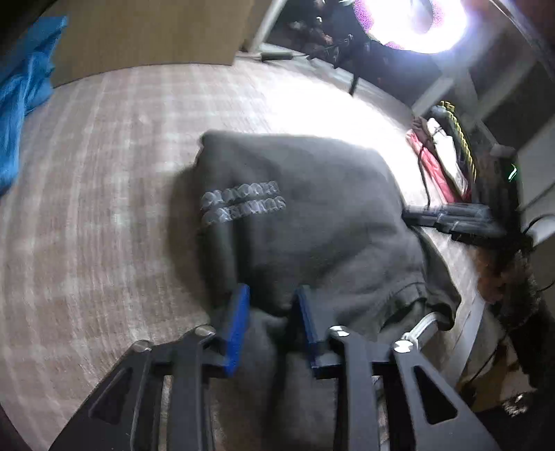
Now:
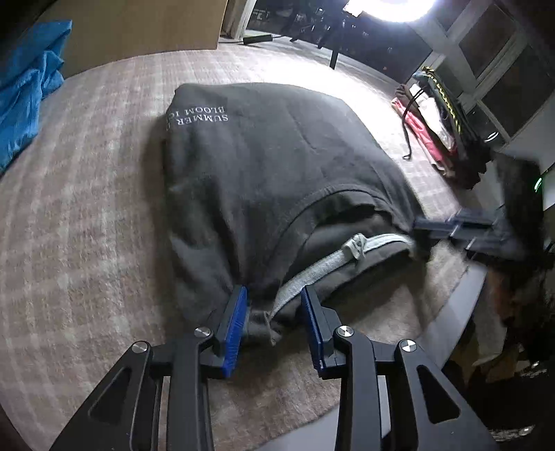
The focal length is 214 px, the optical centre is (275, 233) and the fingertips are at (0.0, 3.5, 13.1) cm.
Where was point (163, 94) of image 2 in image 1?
[179, 132]
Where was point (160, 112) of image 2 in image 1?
[178, 164]
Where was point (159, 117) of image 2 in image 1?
[177, 174]
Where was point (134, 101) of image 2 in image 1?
[140, 140]
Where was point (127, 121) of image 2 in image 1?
[134, 176]
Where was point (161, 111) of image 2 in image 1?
[180, 163]
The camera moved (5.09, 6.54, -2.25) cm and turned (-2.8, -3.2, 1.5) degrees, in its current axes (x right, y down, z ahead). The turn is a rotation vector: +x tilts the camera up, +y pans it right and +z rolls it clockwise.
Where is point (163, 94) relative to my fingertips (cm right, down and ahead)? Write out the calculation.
Same point in image 1: (179, 132)
Lens distortion: too large to triangulate
Depth: about 19.6 cm
Right of the camera: about -13.9 cm
Down from the camera: about -17.3 cm
From the fingertips = (right, down, depth) - fingertips = (-13.9, -17.3, 19.6) - (0.0, 3.5, 13.1) = (-13.9, -20.8, 6.5) cm
If I closed now, would that point be between the fingertips? no
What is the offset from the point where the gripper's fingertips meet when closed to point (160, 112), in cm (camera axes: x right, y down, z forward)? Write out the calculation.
Same point in image 1: (178, 164)
Lens distortion: too large to triangulate
Depth: about 18.3 cm
Right of the camera: about -12.8 cm
Down from the camera: about -13.4 cm
From the fingertips = (right, down, depth) - fingertips = (-12.8, -13.4, 18.3) - (0.0, 3.5, 13.1) = (-12.8, -16.9, 5.2) cm
If I closed now, would that point be between the fingertips? no
